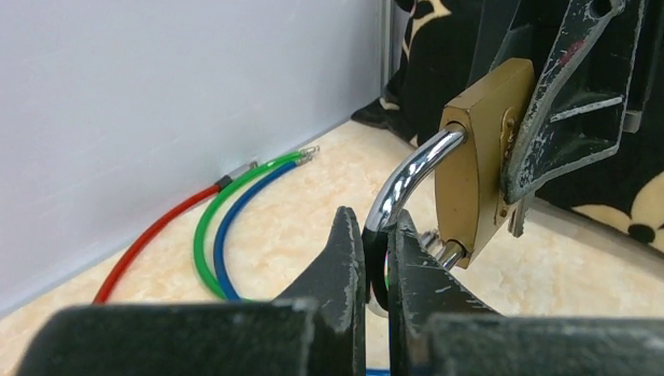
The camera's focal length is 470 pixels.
Input: Roughly how far is pixel (222, 263) from pixel (653, 268) in the actual scene? (Unit: metres) Round it. Answer in JSON.
Output: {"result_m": 0.51}
Input: Roughly how far is pixel (38, 251) from pixel (97, 239) in the actual scene? (Unit: metres) Round it. Answer in JSON.
Output: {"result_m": 0.06}
Input: Roughly how far is pixel (229, 126) from pixel (128, 265) in the actual scene? (Unit: metres) Round it. Answer in JSON.
Output: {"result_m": 0.24}
